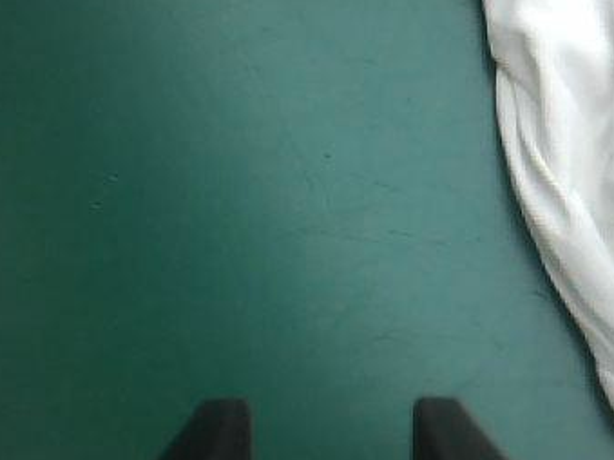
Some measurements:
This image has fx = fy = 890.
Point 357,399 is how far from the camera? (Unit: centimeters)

It's roughly 33.4 cm from the lens.

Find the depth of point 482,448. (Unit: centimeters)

10.1 cm or so.

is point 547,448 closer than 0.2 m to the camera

Nope

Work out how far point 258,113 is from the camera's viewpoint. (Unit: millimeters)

Around 369 mm.

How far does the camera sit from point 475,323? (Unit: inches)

The camera is 13.2 in from point 475,323.

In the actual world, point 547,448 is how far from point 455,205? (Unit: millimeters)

97 mm or so.

